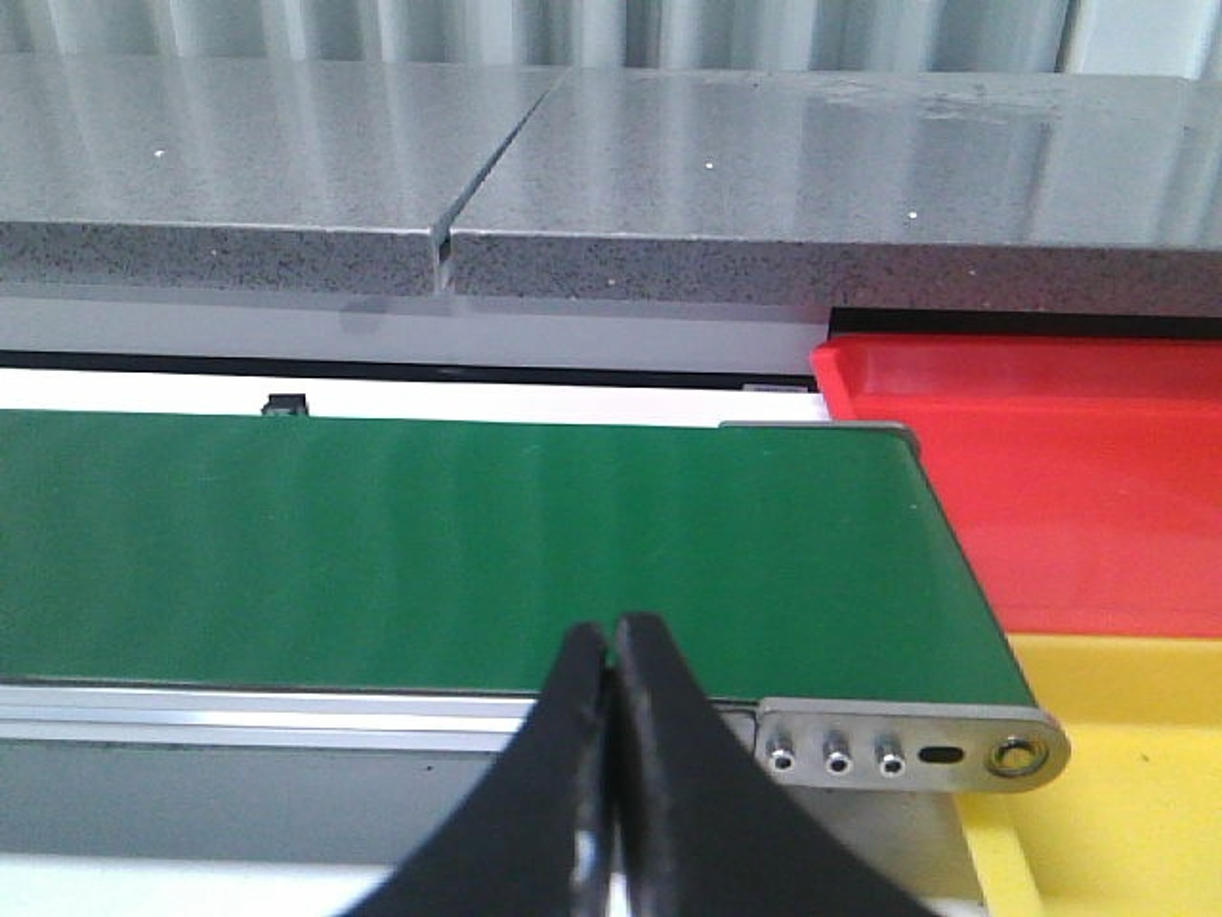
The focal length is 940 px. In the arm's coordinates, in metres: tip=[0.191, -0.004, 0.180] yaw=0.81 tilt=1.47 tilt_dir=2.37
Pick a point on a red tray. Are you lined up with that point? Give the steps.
Red tray: at (1072, 478)
Spot straight below the gripper: below the picture
Offset right in the picture: about 0.233 m
Offset up in the picture: about 0.325 m
Picture right, in the arm's axes = (cos(yaw), sin(yaw)) = (cos(0.81), sin(0.81)) = (0.689, 0.724)
Picture up, in the arm's axes = (-sin(yaw), cos(yaw)) = (-0.724, 0.689)
Move = offset right * picture right + offset up * picture up = 0.233 * (0.689, 0.724) + 0.325 * (-0.724, 0.689) = (-0.075, 0.393) m
New position = tip + move = (0.191, -0.004) + (-0.075, 0.393) = (0.116, 0.389) m
Length of the move = sqrt((-0.075)^2 + 0.393^2) = 0.400 m
Lined up (within 0.02 m)? 0.400 >= 0.02, so no
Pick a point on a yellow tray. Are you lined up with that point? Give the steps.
Yellow tray: at (1125, 801)
Spot straight below the gripper: below the picture
Offset right in the picture: about 0.167 m
Offset up in the picture: about 0.130 m
Picture right, in the arm's axes = (cos(yaw), sin(yaw)) = (cos(0.81), sin(0.81)) = (0.689, 0.724)
Picture up, in the arm's axes = (-sin(yaw), cos(yaw)) = (-0.724, 0.689)
Move = offset right * picture right + offset up * picture up = 0.167 * (0.689, 0.724) + 0.130 * (-0.724, 0.689) = (0.021, 0.210) m
New position = tip + move = (0.191, -0.004) + (0.021, 0.210) = (0.212, 0.206) m
Length of the move = sqrt(0.021^2 + 0.210^2) = 0.211 m
Lined up (within 0.02 m)? 0.211 >= 0.02, so no
